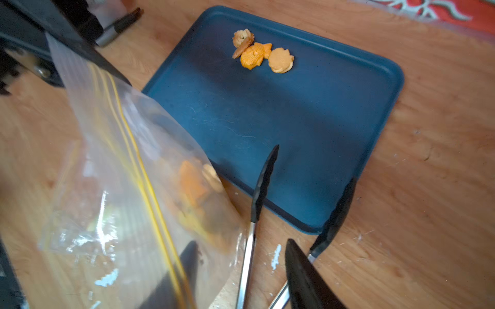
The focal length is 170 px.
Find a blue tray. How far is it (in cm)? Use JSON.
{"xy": [318, 108], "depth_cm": 26.8}
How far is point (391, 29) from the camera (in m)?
0.29
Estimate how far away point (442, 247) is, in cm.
19.7
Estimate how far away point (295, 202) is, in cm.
23.5
